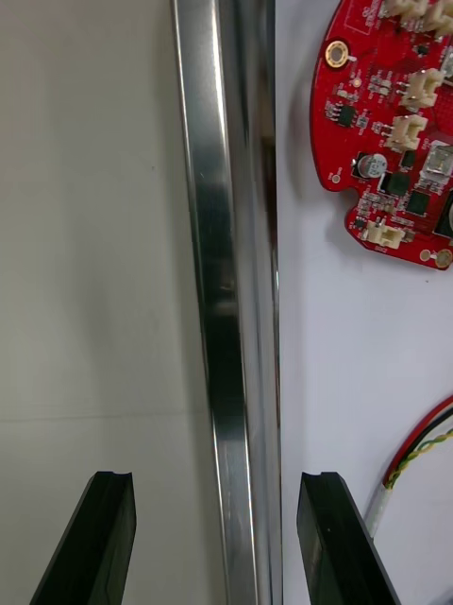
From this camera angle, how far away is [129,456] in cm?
14.8

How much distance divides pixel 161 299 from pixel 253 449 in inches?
2.27

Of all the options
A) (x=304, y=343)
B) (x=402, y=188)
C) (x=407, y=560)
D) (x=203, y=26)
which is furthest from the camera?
(x=407, y=560)

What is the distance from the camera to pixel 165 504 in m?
0.155

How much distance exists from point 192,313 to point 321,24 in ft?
0.314

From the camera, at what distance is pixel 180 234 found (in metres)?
0.124

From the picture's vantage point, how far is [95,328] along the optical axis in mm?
134

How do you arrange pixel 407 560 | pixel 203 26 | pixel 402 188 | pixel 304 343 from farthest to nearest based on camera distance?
pixel 407 560 → pixel 304 343 → pixel 402 188 → pixel 203 26

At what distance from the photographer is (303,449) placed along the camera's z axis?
14.3 centimetres

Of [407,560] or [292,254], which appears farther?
[407,560]

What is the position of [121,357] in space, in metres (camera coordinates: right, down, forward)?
(-0.036, 0.020, 0.137)

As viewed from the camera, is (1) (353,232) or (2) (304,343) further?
(2) (304,343)

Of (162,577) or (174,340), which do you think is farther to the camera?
(162,577)

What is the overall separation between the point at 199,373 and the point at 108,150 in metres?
0.082

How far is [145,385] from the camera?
0.458ft

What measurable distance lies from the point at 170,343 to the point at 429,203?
0.313 feet

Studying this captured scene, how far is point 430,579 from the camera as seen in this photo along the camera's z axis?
16.1 cm

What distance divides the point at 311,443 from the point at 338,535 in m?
0.064

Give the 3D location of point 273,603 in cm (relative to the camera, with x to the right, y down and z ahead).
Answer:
(2.3, 12.5, 15.3)

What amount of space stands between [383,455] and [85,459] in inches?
4.65

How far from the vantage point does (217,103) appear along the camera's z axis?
0.085 metres

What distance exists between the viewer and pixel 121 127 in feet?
0.379

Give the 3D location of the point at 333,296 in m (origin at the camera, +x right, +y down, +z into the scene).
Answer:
(0.039, -0.002, 0.127)
